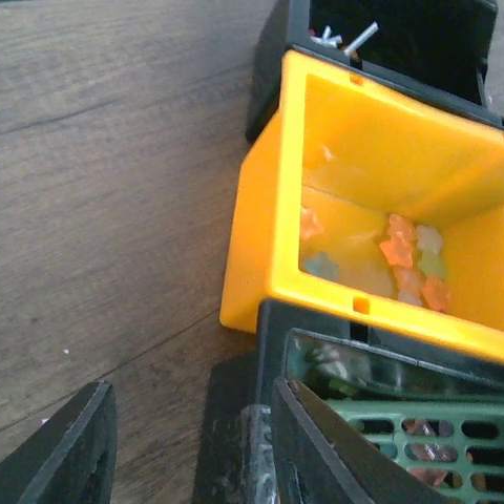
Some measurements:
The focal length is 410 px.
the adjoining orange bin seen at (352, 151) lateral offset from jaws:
3.4 inches to the right
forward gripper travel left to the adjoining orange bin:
6.1 inches
